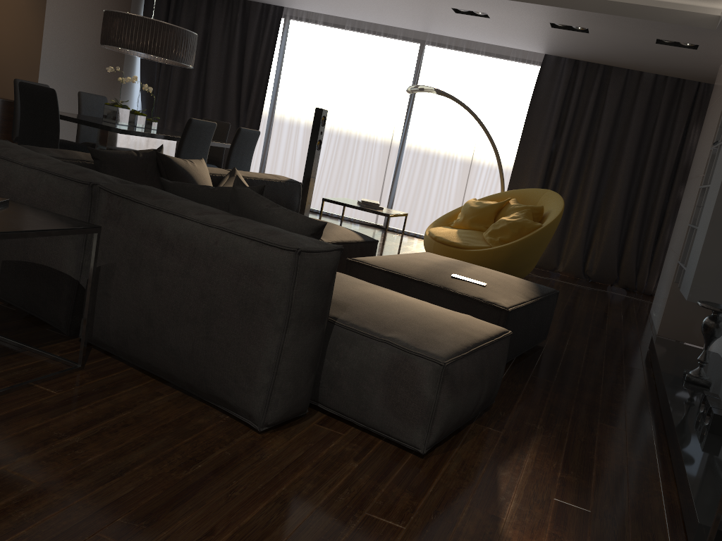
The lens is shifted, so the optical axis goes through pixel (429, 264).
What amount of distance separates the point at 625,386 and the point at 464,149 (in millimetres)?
4891

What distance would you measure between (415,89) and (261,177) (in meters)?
2.38

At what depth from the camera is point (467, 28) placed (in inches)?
265

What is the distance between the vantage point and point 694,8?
500cm

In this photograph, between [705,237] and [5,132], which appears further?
[5,132]

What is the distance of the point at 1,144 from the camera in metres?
2.91

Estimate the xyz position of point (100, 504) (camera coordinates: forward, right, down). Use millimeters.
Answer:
(1632, -866, 631)

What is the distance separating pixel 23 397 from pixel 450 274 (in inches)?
86.2

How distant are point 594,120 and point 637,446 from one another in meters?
5.31

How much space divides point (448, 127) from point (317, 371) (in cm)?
607

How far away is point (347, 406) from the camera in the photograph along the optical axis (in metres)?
2.35

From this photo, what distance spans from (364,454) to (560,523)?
0.70 m

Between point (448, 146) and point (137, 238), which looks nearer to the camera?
point (137, 238)

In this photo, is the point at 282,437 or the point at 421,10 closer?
the point at 282,437

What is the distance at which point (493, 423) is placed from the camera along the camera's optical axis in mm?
2716

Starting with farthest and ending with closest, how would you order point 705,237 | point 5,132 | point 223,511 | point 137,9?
point 137,9 > point 5,132 > point 705,237 > point 223,511

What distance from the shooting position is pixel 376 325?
2.38 m

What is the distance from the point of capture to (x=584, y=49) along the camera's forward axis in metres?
6.52

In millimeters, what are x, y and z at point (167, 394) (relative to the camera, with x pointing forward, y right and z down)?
(2317, -978, 488)

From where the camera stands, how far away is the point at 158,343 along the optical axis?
7.58ft

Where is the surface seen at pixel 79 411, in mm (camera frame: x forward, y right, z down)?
(2069, -1168, 490)

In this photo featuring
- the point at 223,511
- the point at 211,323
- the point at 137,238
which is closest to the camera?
the point at 223,511

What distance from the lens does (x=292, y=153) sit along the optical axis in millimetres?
8484
